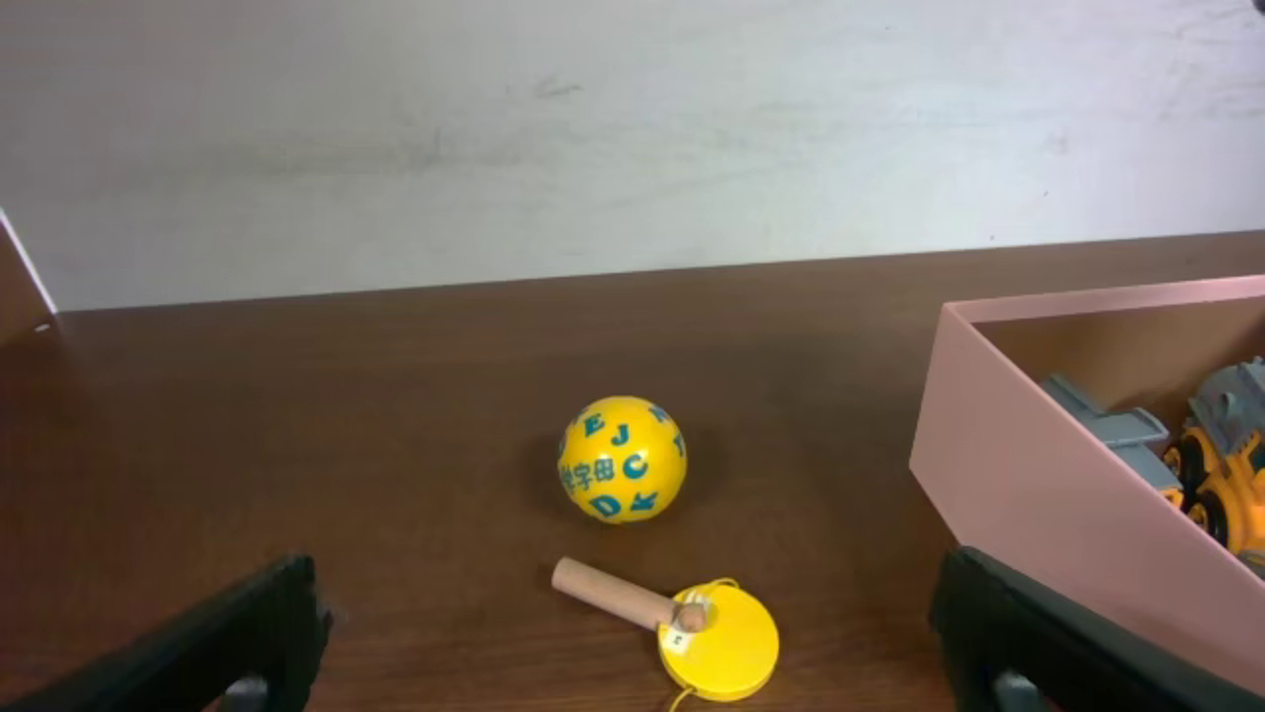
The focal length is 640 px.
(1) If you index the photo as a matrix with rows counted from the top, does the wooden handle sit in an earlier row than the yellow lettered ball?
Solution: no
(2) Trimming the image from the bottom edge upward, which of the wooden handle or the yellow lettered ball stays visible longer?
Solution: the yellow lettered ball
